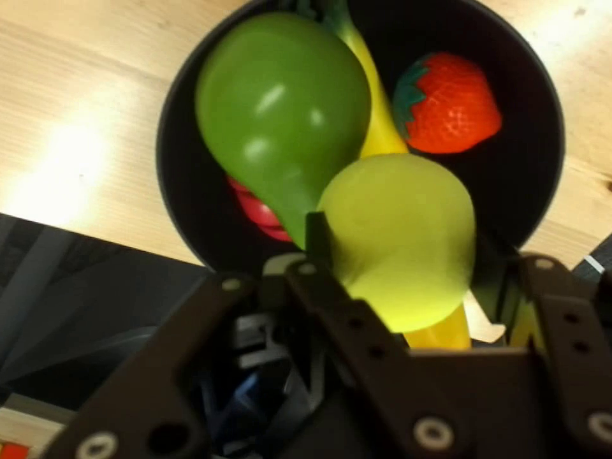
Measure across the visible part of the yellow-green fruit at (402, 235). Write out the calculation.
True span ≈ 6.1 cm
Endpoints: (384, 154), (424, 329)
Span in the image = √((424 - 384)² + (329 - 154)²) = 180 px
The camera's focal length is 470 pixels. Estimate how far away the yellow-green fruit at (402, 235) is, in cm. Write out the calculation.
Depth = focal length · true span / span in the image = 470 · 6.1 / 180 = 15.9 cm
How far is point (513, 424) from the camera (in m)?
0.079
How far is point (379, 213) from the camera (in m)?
0.150
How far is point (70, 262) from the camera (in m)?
1.316
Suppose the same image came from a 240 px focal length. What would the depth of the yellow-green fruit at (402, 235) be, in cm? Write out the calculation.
Depth = focal length · true span / span in the image = 240 · 6.1 / 180 = 8.1 cm
